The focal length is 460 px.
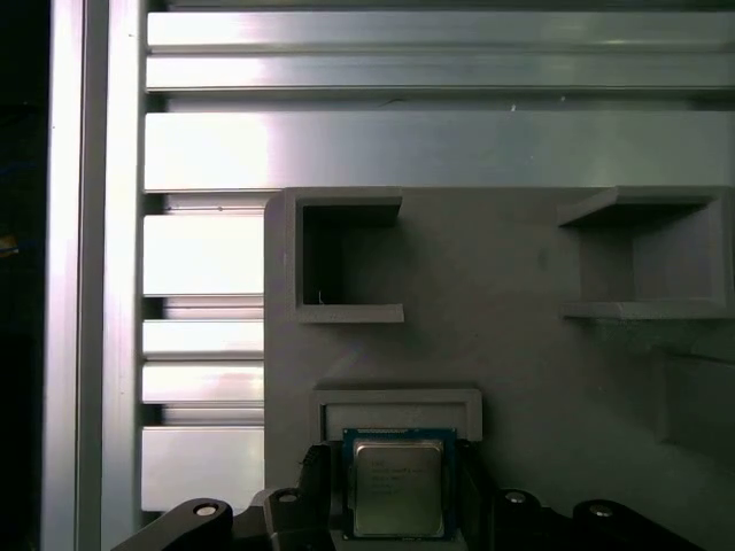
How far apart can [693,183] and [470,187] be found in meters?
0.088

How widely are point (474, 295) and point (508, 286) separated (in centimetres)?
1.3

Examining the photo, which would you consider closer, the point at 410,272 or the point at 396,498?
the point at 396,498

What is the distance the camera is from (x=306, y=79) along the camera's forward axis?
17.6 centimetres

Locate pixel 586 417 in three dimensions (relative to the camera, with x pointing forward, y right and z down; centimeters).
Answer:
(16.4, 8.0, 5.0)

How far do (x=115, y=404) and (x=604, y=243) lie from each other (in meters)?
0.193

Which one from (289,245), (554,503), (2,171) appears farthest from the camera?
(2,171)

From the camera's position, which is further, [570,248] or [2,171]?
[2,171]

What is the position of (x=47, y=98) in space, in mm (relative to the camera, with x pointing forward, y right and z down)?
(177, -126, -72)

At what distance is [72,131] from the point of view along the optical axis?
6.84 inches

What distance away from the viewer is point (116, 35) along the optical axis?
0.579 feet

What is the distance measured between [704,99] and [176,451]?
24.8cm

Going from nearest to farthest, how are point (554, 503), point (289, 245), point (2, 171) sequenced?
1. point (289, 245)
2. point (554, 503)
3. point (2, 171)

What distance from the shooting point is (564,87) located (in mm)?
177

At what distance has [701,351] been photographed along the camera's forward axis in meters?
0.166

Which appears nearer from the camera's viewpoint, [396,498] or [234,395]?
[396,498]

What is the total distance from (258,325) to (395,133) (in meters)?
0.090

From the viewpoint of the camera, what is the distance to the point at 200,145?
174mm

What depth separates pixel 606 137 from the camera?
175mm

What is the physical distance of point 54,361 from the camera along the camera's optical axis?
17.0 centimetres

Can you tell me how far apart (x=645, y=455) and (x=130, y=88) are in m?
0.239

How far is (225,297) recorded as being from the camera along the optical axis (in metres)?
0.173

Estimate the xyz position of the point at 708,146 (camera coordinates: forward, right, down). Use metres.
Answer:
(0.175, 0.133, -0.053)
